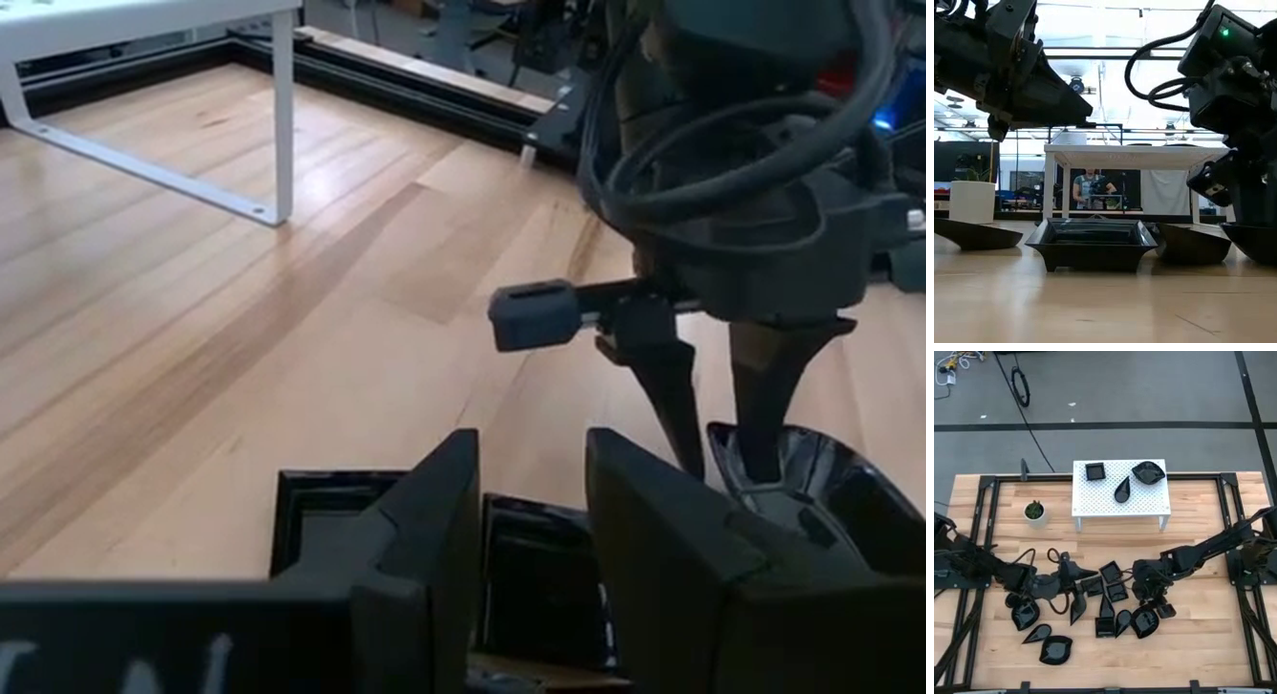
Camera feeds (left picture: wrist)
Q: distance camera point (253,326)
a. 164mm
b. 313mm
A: b. 313mm
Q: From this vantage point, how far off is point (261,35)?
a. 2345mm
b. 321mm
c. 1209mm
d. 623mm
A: d. 623mm
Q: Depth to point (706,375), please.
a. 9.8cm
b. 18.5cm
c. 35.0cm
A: c. 35.0cm
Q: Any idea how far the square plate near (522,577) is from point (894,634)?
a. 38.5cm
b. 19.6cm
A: b. 19.6cm
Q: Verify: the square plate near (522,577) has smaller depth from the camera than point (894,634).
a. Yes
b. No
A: b. No
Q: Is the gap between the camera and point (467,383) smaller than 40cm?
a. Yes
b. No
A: a. Yes
